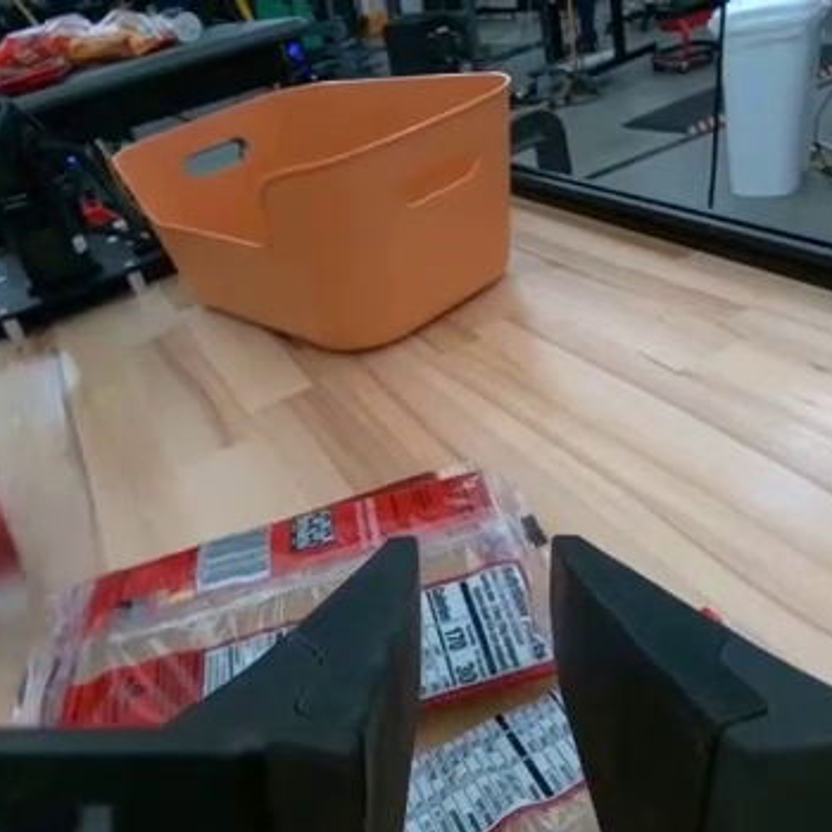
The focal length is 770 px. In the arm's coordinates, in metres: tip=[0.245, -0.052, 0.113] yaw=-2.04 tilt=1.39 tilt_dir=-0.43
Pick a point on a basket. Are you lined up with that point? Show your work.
Basket: at (322, 198)
Where the gripper would land, going straight down: below the picture
Gap right in the picture ≈ -0.069 m
Gap up in the picture ≈ 0.337 m
Picture right, in the arm's axes = (cos(yaw), sin(yaw)) = (cos(-2.04), sin(-2.04)) = (-0.452, -0.892)
Picture up, in the arm's axes = (-sin(yaw), cos(yaw)) = (0.892, -0.452)
Move = gap right × picture right + gap up × picture up = -0.069 × (-0.452, -0.892) + 0.337 × (0.892, -0.452) = (0.332, -0.091) m
Goal = tip + move = (0.245, -0.052) + (0.332, -0.091) = (0.577, -0.143) m
Distance to move = √(0.332² + (-0.091)²) = 0.344 m
Lined up (within 0.02 m)? 0.344 ≥ 0.02, so no
